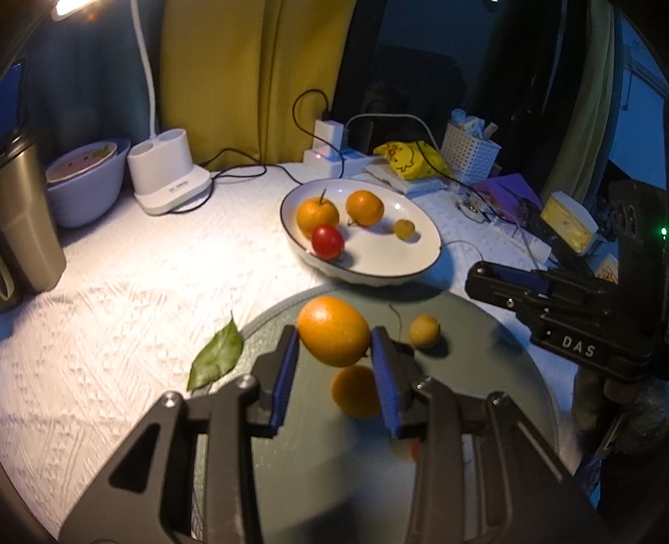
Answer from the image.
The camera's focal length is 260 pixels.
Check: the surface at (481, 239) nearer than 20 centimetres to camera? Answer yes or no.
no
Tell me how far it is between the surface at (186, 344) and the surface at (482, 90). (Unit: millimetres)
Looks like 1027 millimetres.
